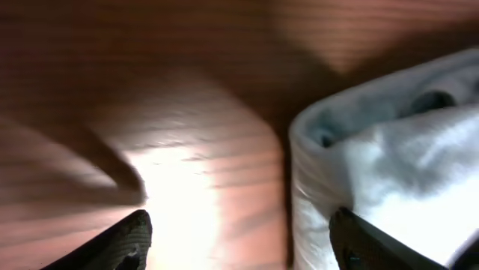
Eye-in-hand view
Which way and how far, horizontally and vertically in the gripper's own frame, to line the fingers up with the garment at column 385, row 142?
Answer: 6.4 centimetres right and 2.3 centimetres up
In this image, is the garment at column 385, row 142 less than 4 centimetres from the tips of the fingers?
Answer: no
